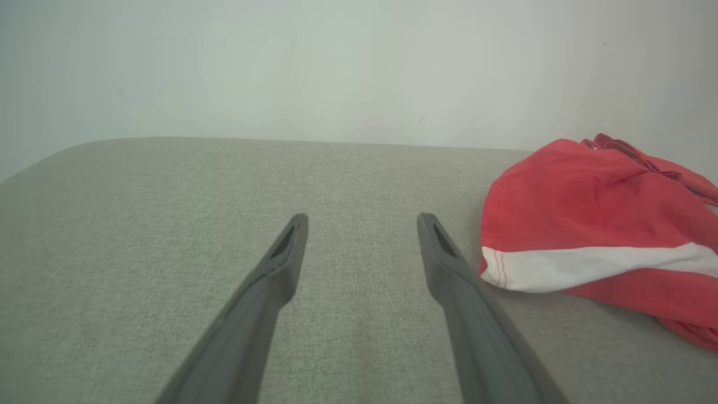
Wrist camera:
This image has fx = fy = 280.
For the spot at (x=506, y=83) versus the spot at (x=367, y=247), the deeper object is the spot at (x=506, y=83).
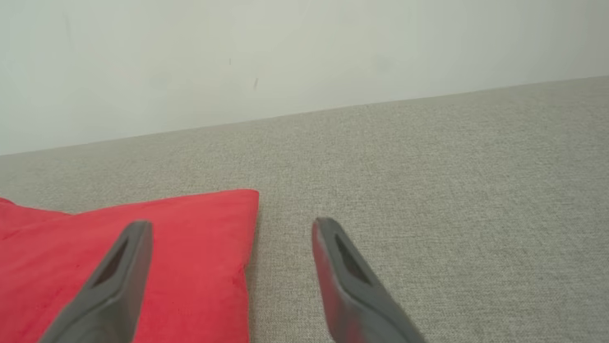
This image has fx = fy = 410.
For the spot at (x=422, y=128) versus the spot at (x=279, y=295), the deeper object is the spot at (x=422, y=128).
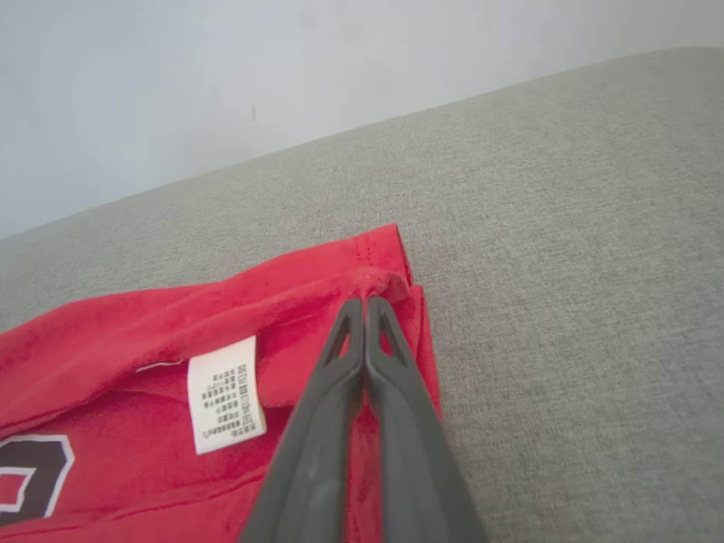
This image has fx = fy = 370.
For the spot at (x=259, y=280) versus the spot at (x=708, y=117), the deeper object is the spot at (x=708, y=117).
